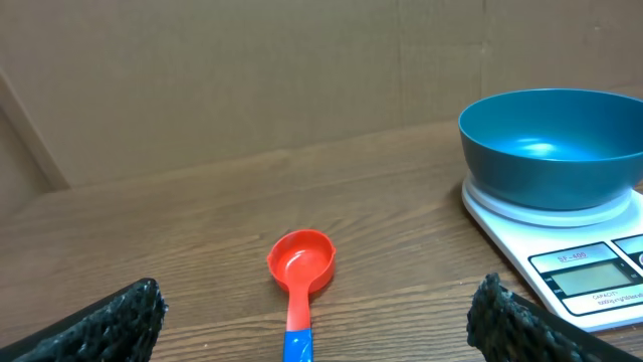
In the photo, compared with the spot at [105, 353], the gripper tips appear higher.
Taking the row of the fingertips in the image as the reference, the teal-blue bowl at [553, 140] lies above it.
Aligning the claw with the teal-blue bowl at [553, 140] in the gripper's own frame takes 262 mm to the right and 47 mm down.
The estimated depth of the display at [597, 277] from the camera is 249 mm.
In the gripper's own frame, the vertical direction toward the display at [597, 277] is down.
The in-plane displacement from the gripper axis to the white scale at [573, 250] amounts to 210 mm to the right and 99 mm down.
